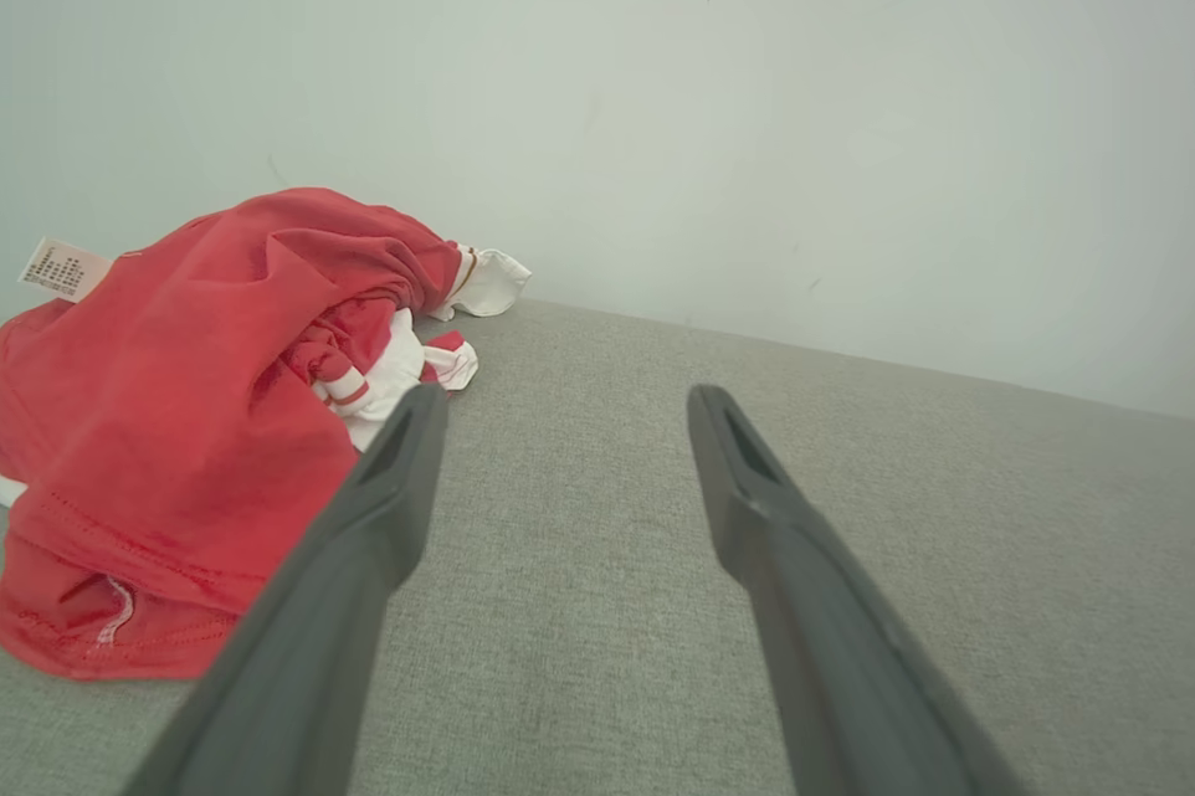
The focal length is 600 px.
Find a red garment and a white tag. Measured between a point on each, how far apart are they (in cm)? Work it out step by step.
Red garment: pixel (154, 416), depth ≈ 21.0 cm
White tag: pixel (66, 270), depth ≈ 28.0 cm
Gap in the image plane ≈ 11.4 cm
Depth gap = 28.0 - 21.0 = 7.0 cm
Distance = √(gap in the image plane² + depth gap²) = √(11.4² + 7.0²) = 13.4 cm
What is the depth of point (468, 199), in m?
0.644
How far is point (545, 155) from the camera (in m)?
0.616
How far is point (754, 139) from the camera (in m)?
0.592
